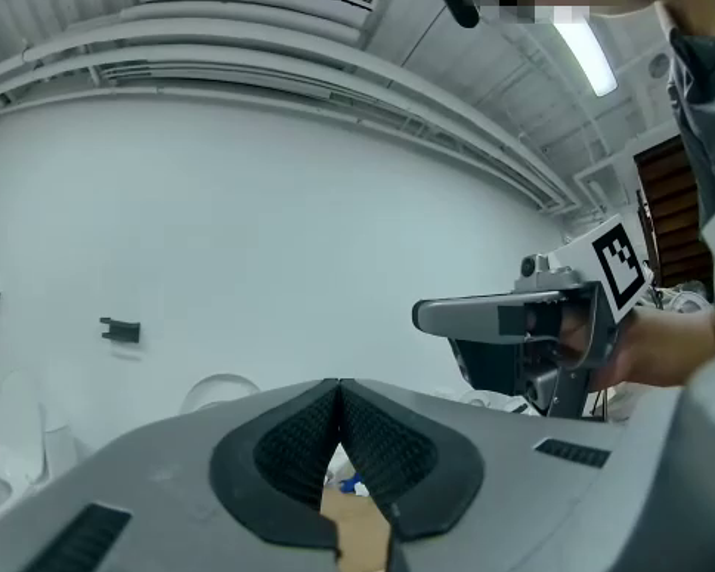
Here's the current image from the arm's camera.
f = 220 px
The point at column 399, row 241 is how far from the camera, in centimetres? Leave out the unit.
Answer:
132.2
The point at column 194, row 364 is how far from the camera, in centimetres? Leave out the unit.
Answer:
82.4
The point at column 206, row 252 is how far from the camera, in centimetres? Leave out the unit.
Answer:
89.8
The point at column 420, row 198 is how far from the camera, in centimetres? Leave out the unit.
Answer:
144.3
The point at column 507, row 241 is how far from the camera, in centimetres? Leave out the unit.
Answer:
180.9
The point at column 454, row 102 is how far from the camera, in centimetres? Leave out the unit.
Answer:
106.2
